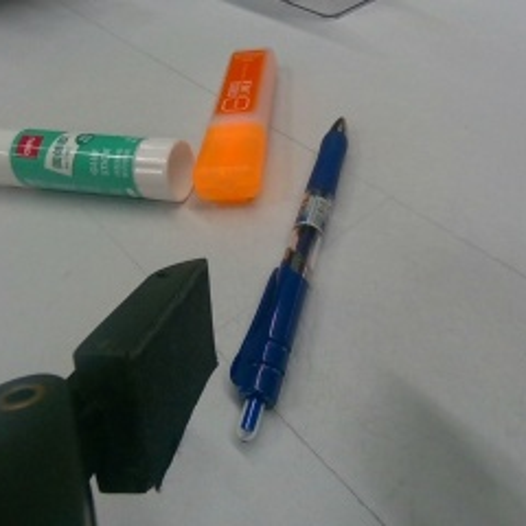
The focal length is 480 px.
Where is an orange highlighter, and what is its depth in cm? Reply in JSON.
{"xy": [231, 156], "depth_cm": 19.1}
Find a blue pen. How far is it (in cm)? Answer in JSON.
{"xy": [257, 369], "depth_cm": 13.9}
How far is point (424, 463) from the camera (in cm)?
12.9
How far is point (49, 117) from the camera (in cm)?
25.4
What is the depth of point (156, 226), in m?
0.194
